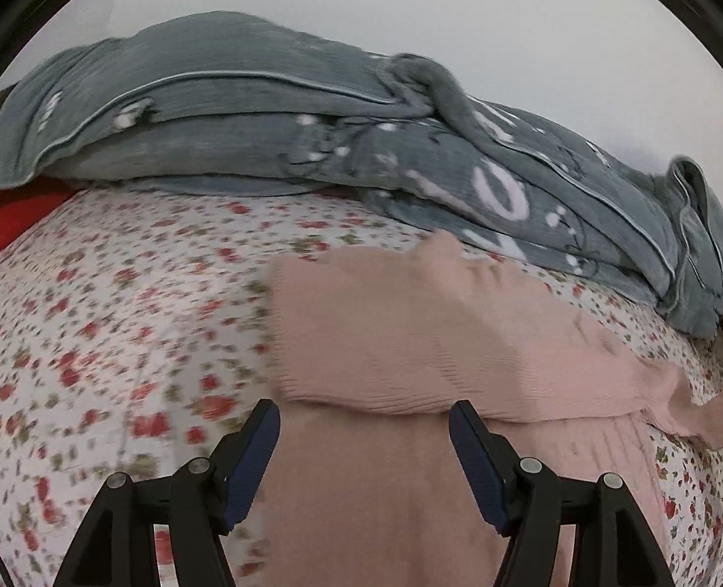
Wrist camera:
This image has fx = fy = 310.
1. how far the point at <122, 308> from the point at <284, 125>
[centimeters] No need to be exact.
28 cm
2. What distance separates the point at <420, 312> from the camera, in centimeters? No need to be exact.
26 cm
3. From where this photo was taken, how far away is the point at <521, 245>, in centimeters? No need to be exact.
39 cm
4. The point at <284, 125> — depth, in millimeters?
333 mm
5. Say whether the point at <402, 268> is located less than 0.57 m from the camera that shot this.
yes
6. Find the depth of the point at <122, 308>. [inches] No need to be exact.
9 in
